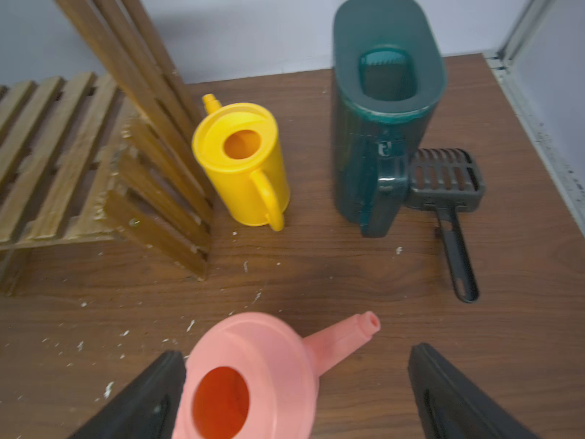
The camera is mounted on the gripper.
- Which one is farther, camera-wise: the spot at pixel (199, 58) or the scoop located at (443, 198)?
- the spot at pixel (199, 58)
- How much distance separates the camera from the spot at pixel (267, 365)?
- approximately 0.152 m
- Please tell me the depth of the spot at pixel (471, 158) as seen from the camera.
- approximately 0.315 m
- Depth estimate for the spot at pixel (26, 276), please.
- approximately 0.360 m
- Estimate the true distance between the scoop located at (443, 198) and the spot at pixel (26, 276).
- approximately 0.595 m
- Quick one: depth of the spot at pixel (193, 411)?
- approximately 0.152 m
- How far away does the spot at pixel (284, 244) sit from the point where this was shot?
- approximately 0.337 m
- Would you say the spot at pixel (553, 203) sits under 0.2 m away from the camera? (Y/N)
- N
